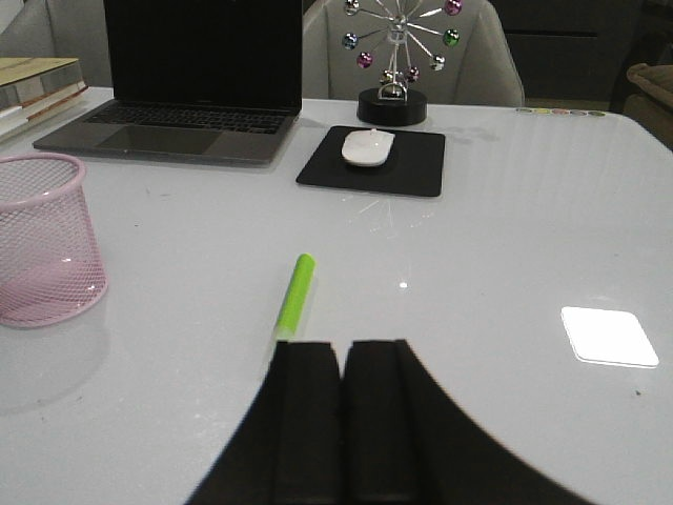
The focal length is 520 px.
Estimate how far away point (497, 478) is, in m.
0.07
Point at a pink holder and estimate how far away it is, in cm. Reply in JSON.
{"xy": [44, 240], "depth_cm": 34.7}
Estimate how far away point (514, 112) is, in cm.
82.8
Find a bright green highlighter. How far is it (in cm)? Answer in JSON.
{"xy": [294, 293], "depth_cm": 38.6}
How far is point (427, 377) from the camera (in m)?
0.10
